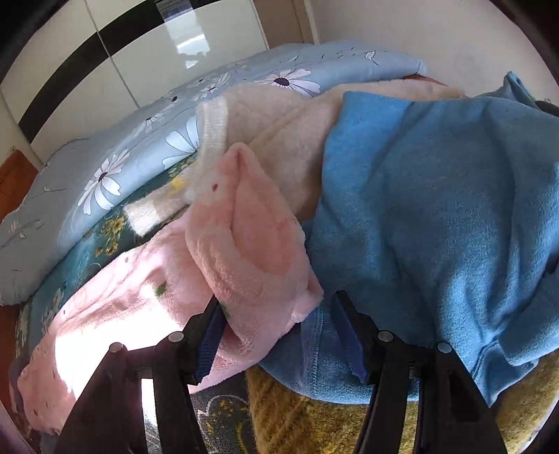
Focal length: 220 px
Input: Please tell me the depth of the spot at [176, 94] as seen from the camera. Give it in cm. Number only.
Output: 74.1
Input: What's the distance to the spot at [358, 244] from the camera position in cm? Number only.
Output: 11.7
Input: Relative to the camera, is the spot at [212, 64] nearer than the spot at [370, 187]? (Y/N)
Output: N
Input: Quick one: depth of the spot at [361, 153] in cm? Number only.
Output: 13.5
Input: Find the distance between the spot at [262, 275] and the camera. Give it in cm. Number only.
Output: 10.1
